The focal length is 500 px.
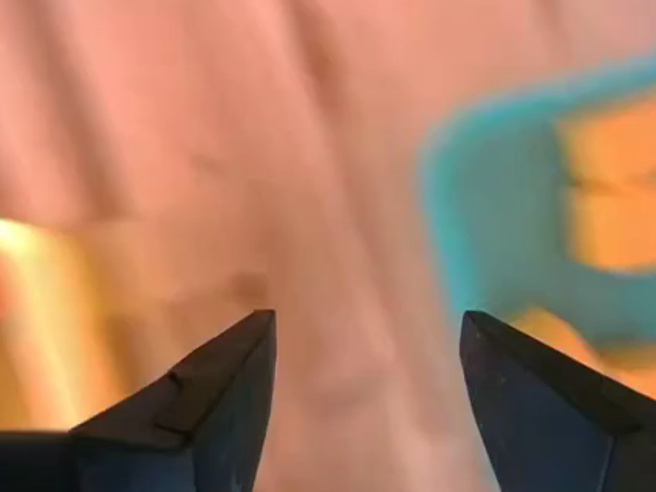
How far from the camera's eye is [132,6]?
203 mm

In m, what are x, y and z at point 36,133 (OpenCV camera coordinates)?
(-0.121, -0.047, 0.208)

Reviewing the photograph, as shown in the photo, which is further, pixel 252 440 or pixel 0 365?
pixel 0 365

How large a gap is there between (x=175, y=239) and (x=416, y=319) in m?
0.110

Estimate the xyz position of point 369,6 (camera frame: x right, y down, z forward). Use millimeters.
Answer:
(17, -98, 205)

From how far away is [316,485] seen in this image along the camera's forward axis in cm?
23.0

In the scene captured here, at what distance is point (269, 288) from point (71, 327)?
0.290 feet

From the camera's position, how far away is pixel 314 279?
0.218m

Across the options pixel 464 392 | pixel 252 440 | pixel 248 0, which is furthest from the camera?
pixel 464 392

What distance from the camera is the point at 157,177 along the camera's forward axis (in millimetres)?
211

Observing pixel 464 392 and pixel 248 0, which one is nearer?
pixel 248 0

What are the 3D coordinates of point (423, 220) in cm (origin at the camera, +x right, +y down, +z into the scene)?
(4.1, -1.1, 21.6)

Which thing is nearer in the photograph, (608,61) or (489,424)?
(489,424)

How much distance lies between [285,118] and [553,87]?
11.4cm

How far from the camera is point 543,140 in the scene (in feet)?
0.696

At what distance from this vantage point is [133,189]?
0.212m

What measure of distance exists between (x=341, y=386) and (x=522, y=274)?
9.4 centimetres

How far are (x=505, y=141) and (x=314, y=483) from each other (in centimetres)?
17.5

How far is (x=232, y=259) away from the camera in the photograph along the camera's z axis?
21.6 centimetres

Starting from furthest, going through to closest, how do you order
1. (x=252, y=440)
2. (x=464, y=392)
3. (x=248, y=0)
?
(x=464, y=392) > (x=248, y=0) > (x=252, y=440)

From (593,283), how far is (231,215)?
0.162 meters

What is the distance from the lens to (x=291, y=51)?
0.206 metres

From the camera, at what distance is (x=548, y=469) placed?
0.073m
